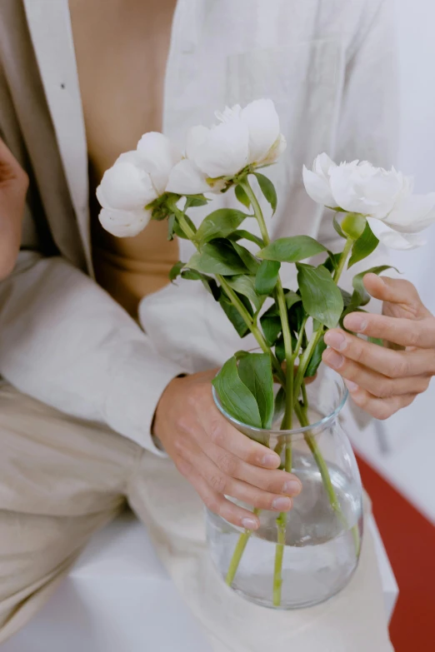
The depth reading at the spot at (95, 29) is one hundred centimetres.
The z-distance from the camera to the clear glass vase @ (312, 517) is seventy-six centimetres.
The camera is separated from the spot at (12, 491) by eighty-eight centimetres.
